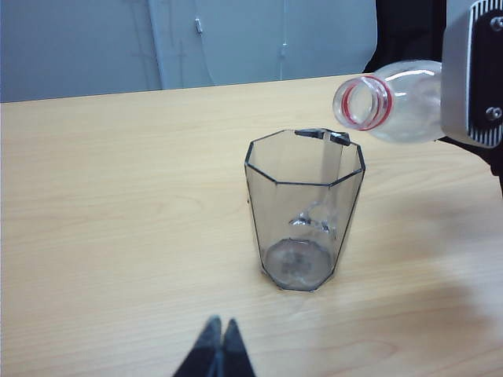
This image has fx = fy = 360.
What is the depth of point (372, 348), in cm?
23.1
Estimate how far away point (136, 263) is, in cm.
29.7
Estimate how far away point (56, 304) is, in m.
0.264
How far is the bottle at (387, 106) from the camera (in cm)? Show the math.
True size ≈ 4.9 cm
Opposite edges: (386, 66), (389, 141)
Size in pixels = √((389 − 386)² + (141 − 66)²) = 75 px
Depth = focal length × true size ÷ size in pixels = 360 × 4.9 ÷ 75 = 23.5 cm
